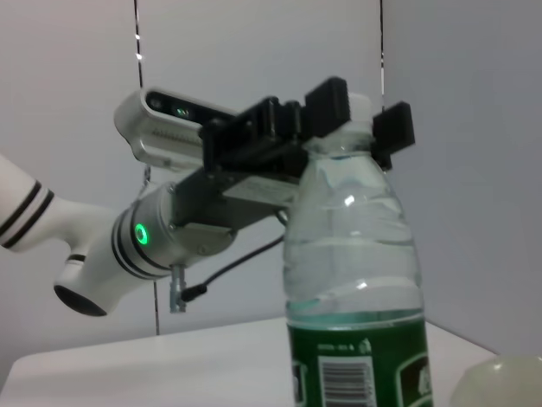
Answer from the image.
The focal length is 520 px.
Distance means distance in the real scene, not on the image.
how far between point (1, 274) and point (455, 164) 0.667 m or so.
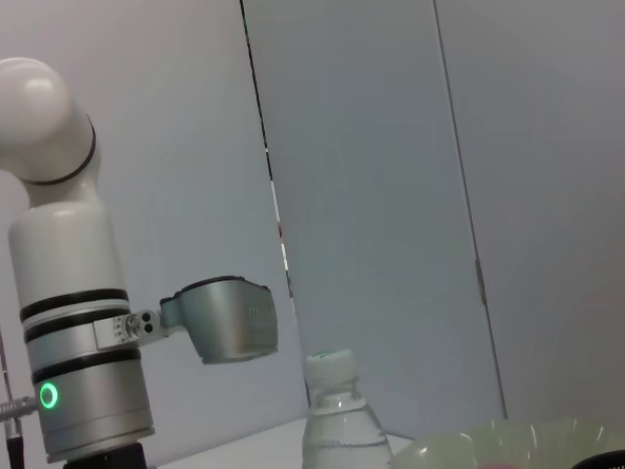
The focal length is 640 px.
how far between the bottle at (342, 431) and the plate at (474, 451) 0.241 m or so.
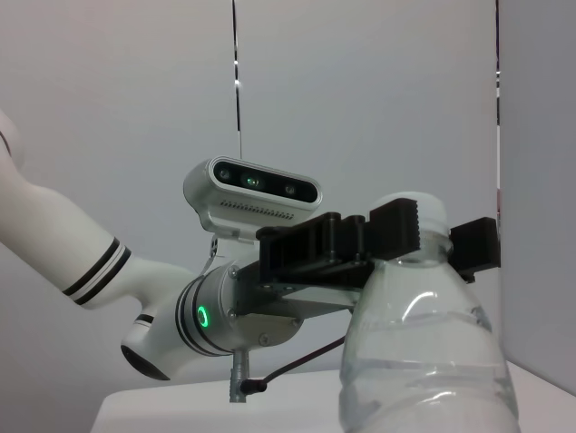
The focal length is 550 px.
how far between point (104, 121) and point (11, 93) 0.126 m or so.
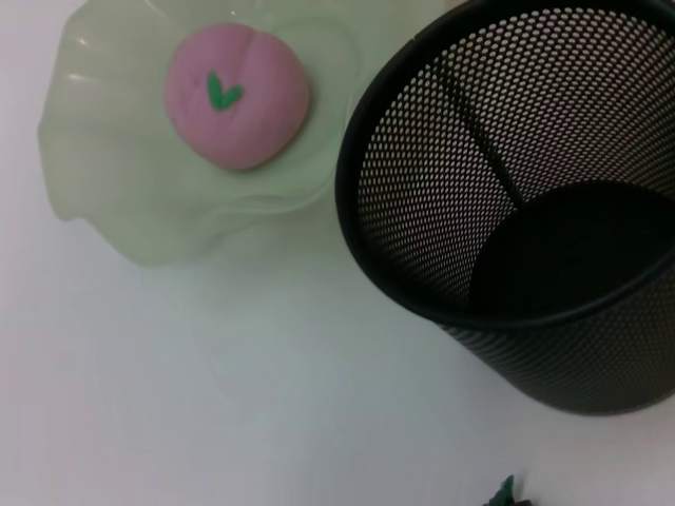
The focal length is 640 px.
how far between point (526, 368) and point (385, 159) 0.064 m or so.
